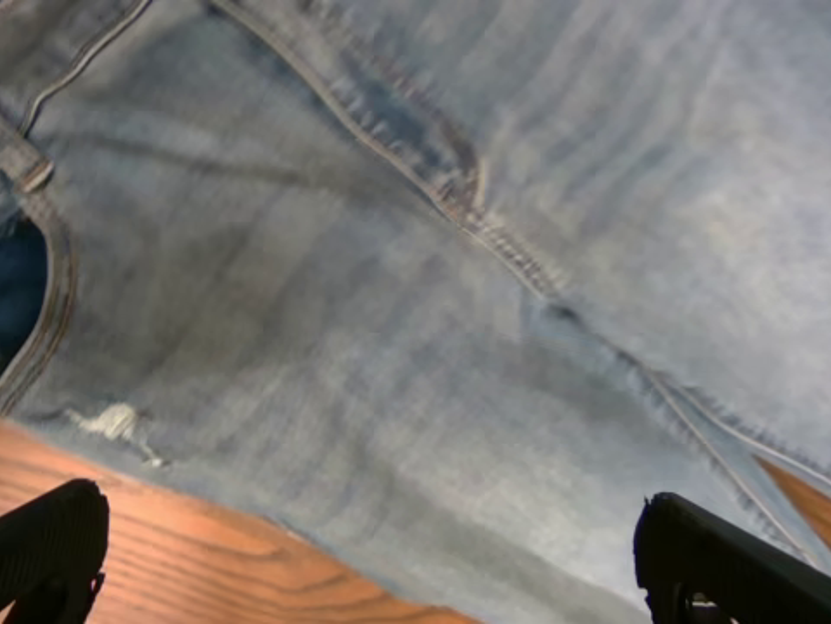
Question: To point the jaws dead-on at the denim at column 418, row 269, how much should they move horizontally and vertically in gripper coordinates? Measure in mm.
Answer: Right by 20 millimeters / down by 26 millimeters

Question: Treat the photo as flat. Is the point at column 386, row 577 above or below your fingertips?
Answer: Below

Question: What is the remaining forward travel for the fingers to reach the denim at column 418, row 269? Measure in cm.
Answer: 17.7 centimeters

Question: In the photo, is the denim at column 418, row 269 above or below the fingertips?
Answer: Above

